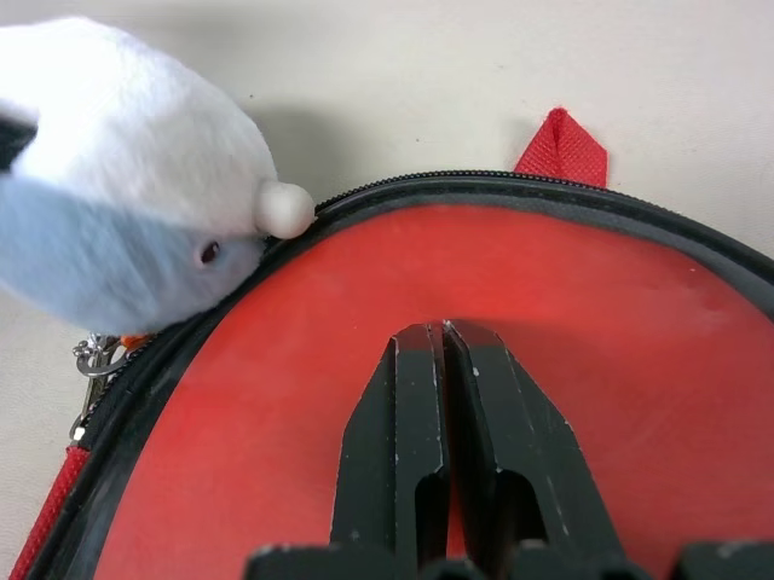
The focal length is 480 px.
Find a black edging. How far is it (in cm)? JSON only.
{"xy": [385, 196], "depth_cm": 12.6}
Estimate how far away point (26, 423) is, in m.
0.14
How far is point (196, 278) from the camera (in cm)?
11.0
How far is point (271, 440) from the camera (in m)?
0.10
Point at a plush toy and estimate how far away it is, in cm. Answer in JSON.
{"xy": [143, 198], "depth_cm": 9.6}
